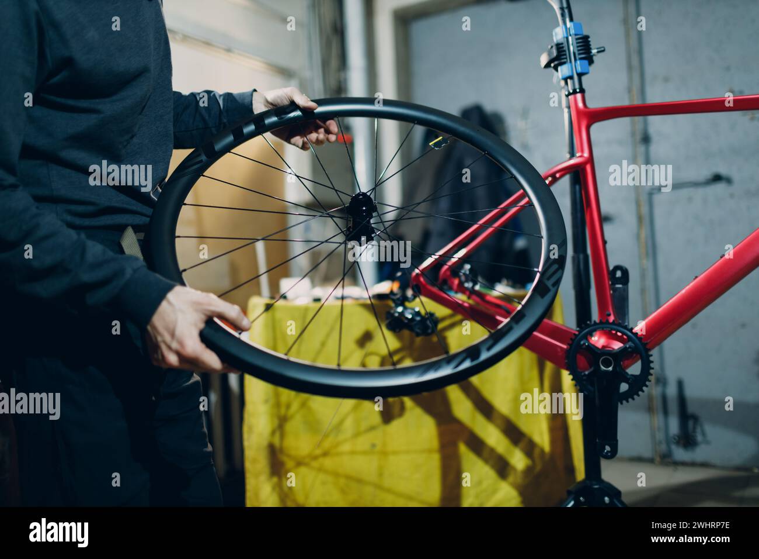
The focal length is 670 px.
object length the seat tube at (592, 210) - 44 centimeters
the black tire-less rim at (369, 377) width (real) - 56 centimeters
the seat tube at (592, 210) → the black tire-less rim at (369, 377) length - 68 centimeters
